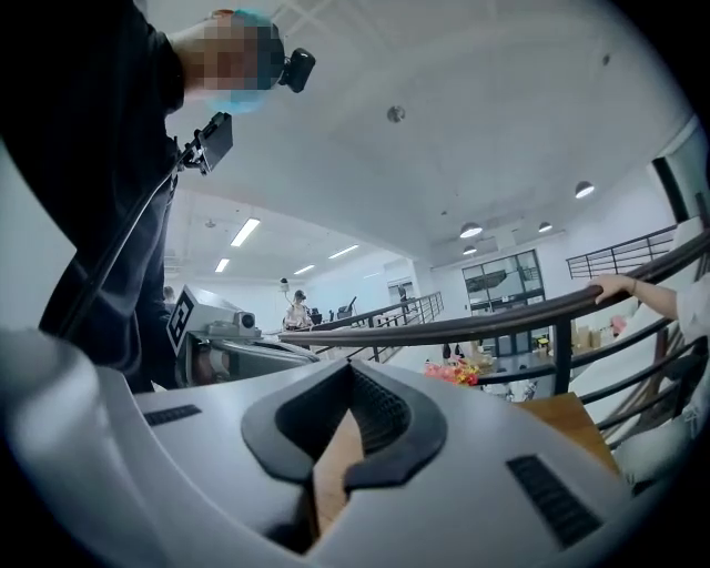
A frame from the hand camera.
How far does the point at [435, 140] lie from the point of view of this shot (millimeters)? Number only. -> 2264
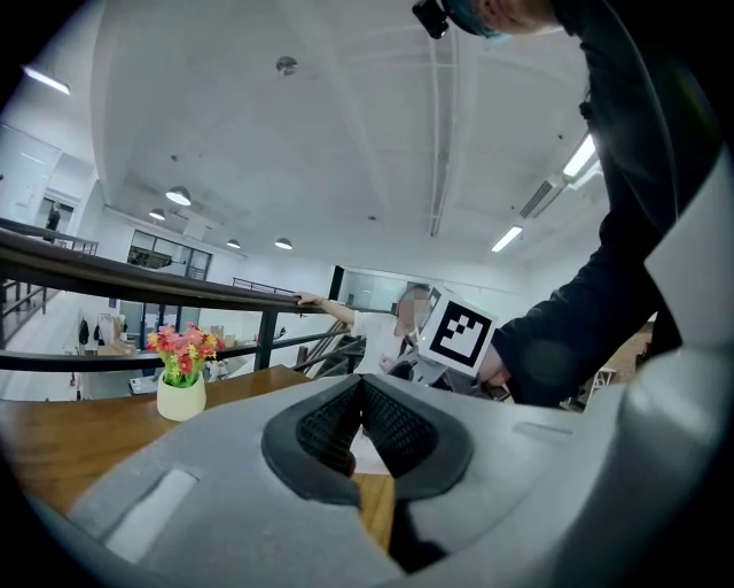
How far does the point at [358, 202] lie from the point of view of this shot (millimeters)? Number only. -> 4233
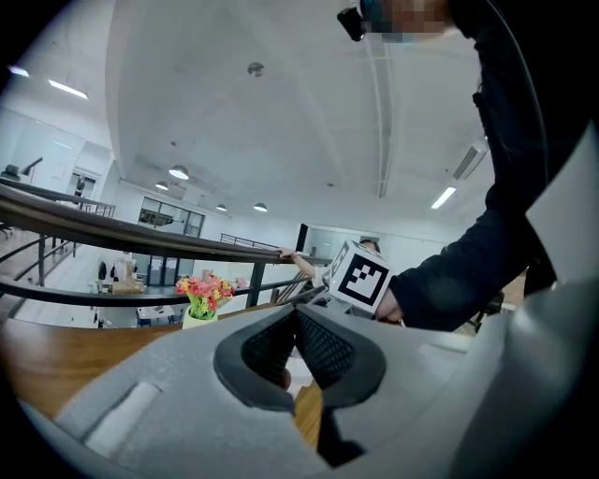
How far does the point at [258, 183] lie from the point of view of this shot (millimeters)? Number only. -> 5820
